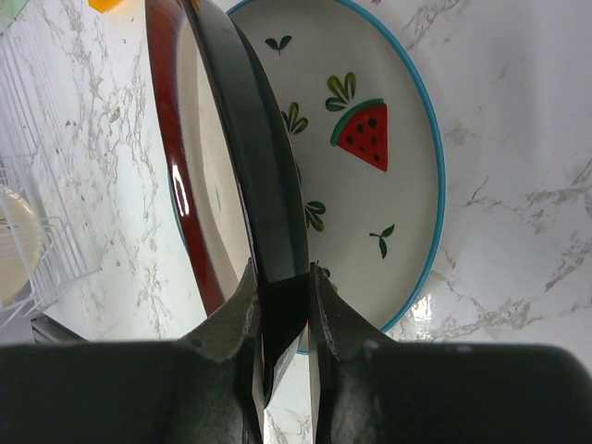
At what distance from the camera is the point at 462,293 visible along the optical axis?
17.1cm

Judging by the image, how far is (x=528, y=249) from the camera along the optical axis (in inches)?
5.92

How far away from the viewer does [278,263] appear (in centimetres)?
11.4

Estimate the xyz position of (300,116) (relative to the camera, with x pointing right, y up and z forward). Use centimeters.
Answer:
(0.3, 5.9, 20.1)

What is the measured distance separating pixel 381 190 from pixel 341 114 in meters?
0.045

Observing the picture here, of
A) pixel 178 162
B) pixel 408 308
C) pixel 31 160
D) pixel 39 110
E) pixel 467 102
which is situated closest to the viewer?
pixel 467 102

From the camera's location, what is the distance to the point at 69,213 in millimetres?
489

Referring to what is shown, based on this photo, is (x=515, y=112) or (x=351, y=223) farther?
(x=351, y=223)

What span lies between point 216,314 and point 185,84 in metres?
0.166

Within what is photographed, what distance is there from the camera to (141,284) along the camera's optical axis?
0.388 m

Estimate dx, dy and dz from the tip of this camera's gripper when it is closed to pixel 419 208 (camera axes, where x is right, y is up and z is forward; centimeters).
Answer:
(6.3, 2.8, 2.6)

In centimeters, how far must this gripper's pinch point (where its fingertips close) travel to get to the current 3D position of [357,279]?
6.4

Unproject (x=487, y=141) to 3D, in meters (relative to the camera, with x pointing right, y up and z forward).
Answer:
(0.082, 0.035, 0.153)

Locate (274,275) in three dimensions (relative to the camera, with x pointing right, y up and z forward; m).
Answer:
(-0.006, -0.016, 0.113)

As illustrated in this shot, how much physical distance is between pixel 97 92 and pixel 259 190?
0.353 m

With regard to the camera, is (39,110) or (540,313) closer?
(540,313)

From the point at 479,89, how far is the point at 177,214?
218 millimetres

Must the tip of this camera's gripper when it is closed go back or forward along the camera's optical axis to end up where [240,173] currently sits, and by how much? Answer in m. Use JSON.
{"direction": "back", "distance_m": 0.047}

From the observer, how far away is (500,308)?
162mm

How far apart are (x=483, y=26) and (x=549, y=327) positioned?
5.05 inches

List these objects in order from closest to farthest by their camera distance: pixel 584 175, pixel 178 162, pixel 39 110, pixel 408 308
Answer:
pixel 584 175 < pixel 408 308 < pixel 178 162 < pixel 39 110

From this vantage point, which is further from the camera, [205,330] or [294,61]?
[294,61]

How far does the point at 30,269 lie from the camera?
530 millimetres

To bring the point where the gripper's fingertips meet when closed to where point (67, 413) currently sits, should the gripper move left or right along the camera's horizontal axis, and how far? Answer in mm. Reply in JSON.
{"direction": "left", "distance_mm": 17}

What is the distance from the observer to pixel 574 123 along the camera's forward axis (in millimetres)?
133

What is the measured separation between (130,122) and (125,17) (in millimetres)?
90

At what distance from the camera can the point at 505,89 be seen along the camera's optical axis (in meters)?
0.145
